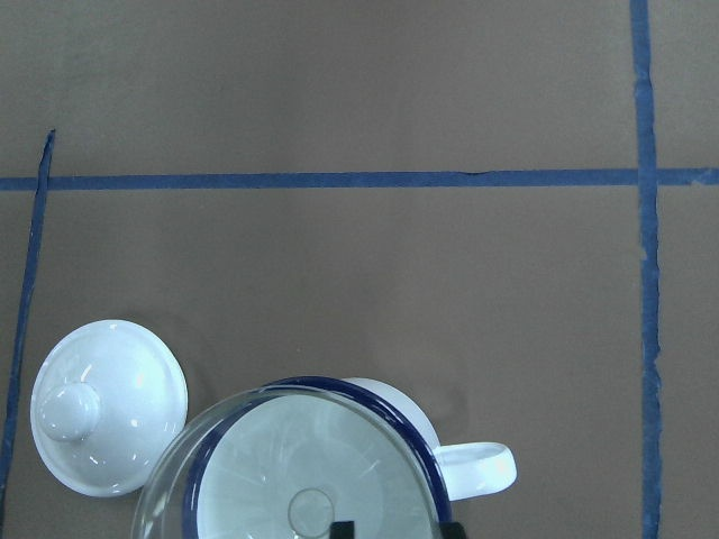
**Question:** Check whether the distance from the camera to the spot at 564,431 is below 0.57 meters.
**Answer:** Yes.

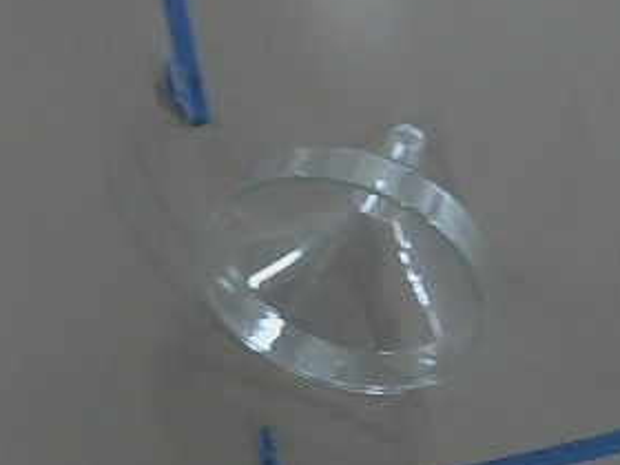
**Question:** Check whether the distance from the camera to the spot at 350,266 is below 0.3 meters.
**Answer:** No.

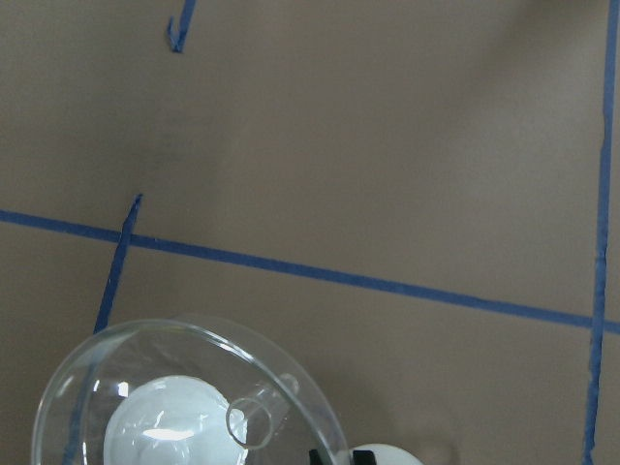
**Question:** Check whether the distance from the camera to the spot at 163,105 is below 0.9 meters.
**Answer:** Yes.

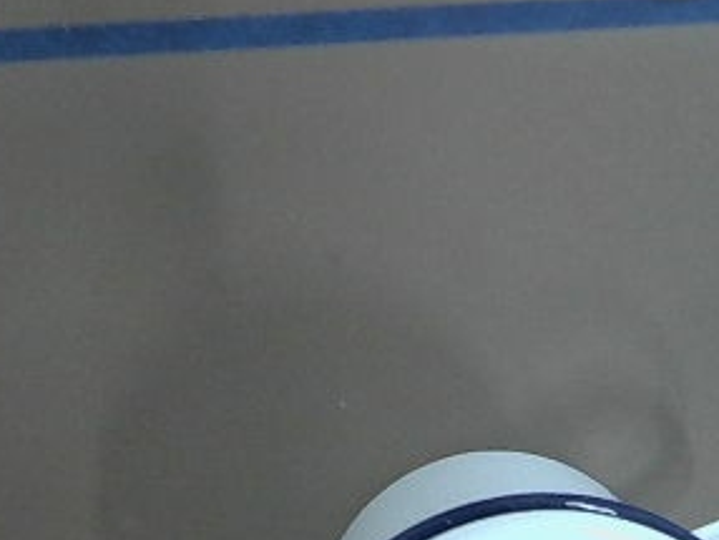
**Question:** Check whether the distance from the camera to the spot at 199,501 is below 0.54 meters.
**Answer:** Yes.

